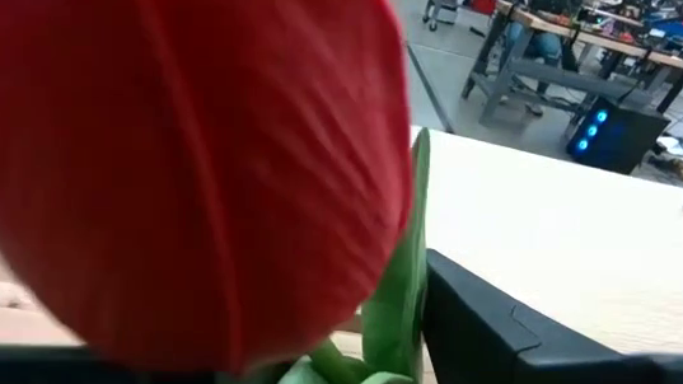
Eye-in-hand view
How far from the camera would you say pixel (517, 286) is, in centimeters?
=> ~20.0 cm
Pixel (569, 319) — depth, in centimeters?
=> ~19.1 cm
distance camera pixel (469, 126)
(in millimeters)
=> ~3181 mm
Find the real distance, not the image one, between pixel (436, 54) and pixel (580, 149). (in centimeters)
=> ~206.3 cm
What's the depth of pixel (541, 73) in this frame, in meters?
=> ~3.164 m
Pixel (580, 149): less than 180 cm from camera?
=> no
